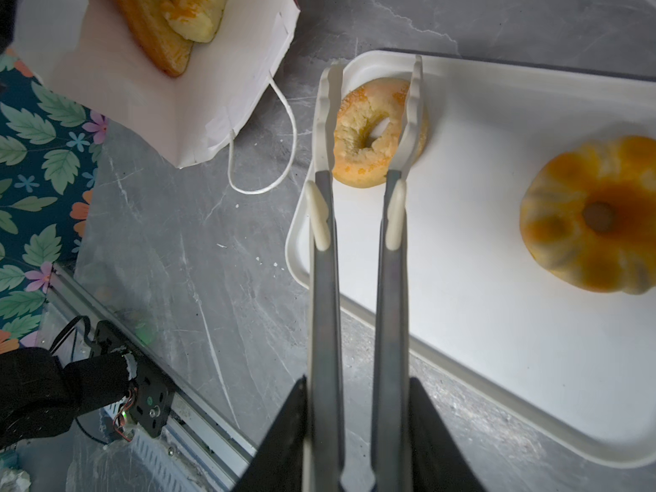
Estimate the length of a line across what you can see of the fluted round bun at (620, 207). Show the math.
Physical size ~ 8.0 cm
Edges: (616, 291), (625, 136)
Apparent size = sqrt((625 - 616)**2 + (291 - 136)**2) = 155 px
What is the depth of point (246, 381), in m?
0.325
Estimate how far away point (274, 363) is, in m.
0.309
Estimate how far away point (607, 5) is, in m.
0.203
